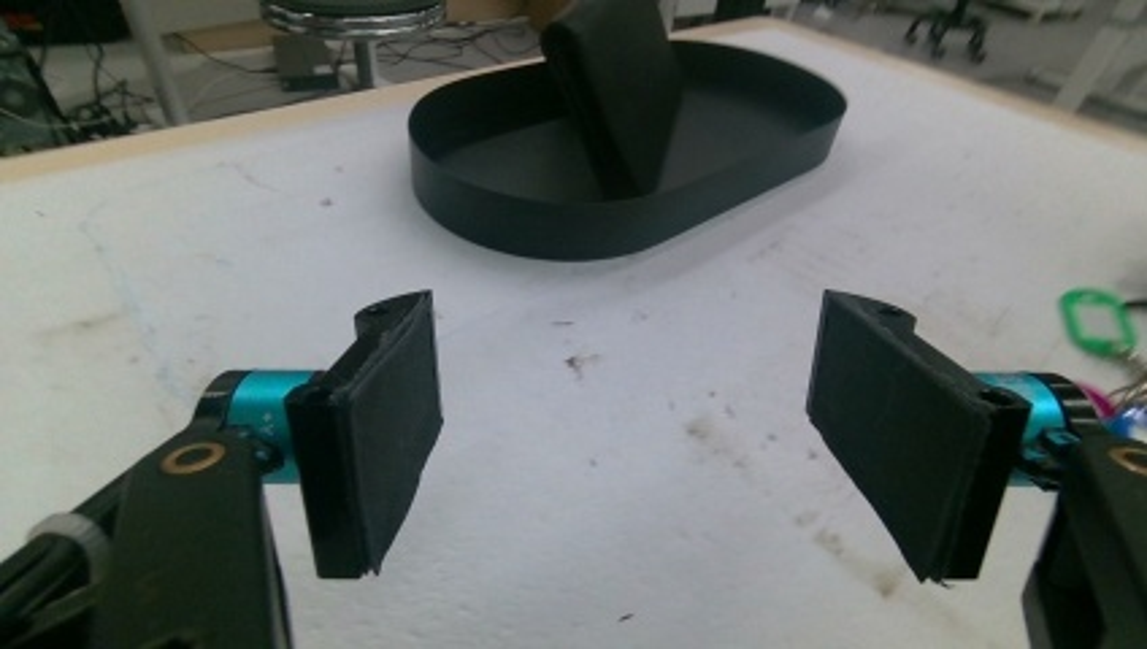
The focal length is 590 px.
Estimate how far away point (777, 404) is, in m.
0.214
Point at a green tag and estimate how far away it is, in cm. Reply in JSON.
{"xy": [1096, 320], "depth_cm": 26.6}
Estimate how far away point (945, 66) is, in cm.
269.4
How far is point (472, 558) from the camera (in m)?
0.161
